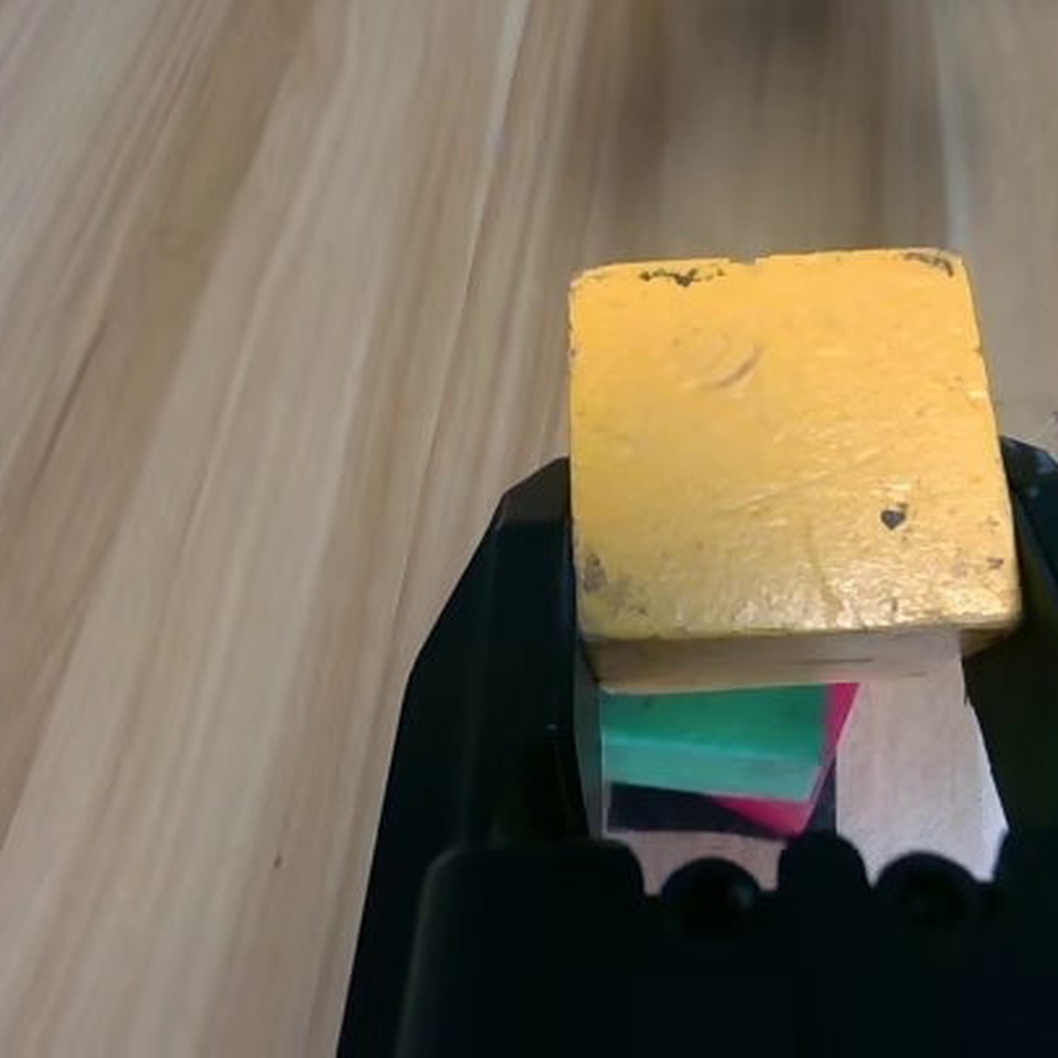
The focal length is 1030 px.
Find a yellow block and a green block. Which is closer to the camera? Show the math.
Yellow block: at (793, 504), depth ≈ 10.2 cm
Green block: at (741, 743), depth ≈ 15.8 cm
Compare the depths: 10.2 < 15.8
Closer: yellow block
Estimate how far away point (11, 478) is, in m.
0.279
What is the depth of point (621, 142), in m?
0.323
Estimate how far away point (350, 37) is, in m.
0.354
